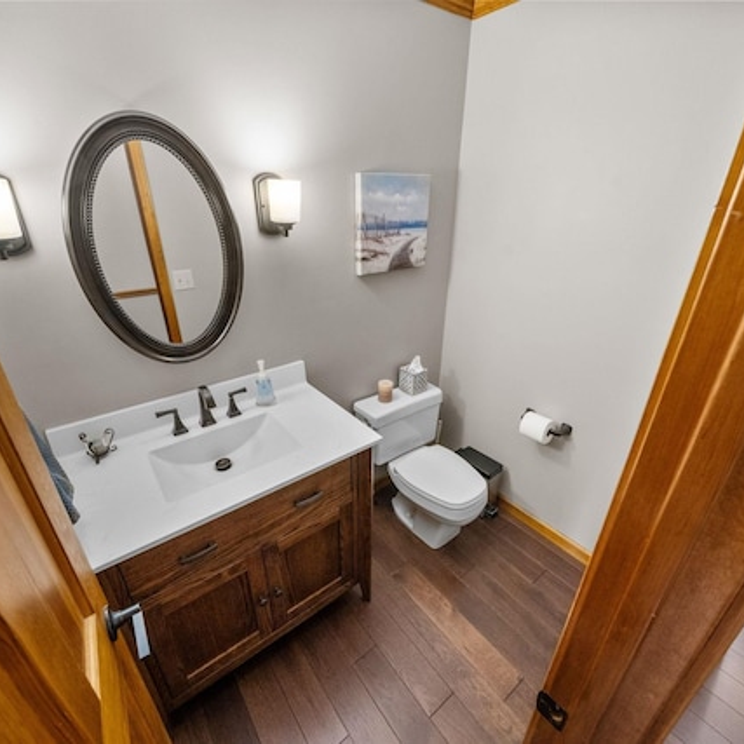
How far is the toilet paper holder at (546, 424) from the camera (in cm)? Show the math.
Endpoints: (520, 418), (570, 437)
Real size ~ 24.1 cm
Size in pixels = sqrt((570 - 520)**2 + (437 - 418)**2) = 53 px
Focal length ~ 370 px
Depth = focal length * real size / size in pixels = 370 * 24.1 / 53 = 168.2 cm
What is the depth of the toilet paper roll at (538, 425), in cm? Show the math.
Endpoints: (519, 421), (553, 437)
Real size ~ 17.1 cm
Size in pixels = sqrt((553 - 519)**2 + (437 - 421)**2) = 38 px
Depth = focal length * real size / size in pixels = 370 * 17.1 / 38 = 166.5 cm
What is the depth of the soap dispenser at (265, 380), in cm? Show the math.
Endpoints: (262, 359), (265, 406)
Real size ~ 18.6 cm
Size in pixels = sqrt((265 - 262)**2 + (406 - 359)**2) = 47 px
Depth = focal length * real size / size in pixels = 370 * 18.6 / 47 = 146.4 cm
